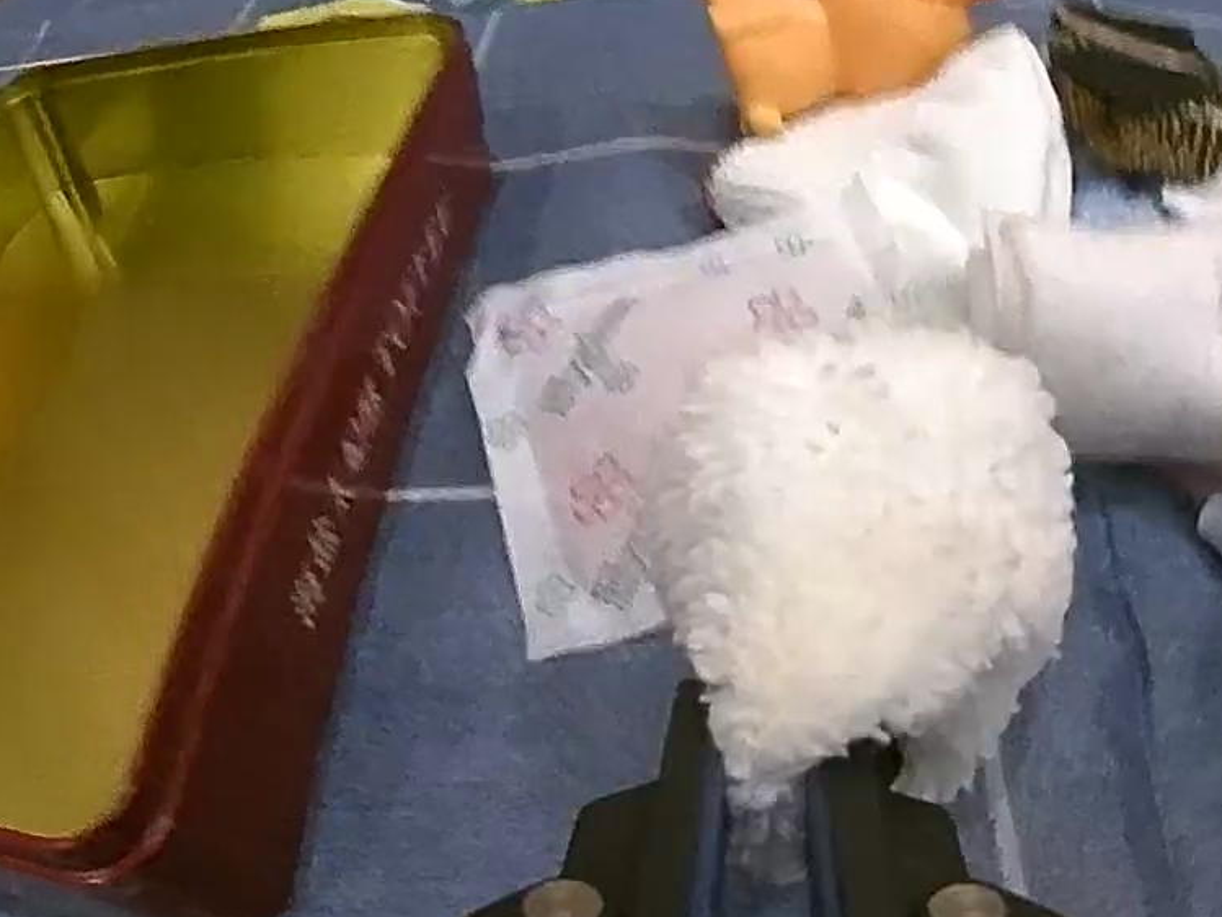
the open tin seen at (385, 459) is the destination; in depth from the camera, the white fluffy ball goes farther
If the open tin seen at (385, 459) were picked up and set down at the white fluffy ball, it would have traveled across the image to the right.
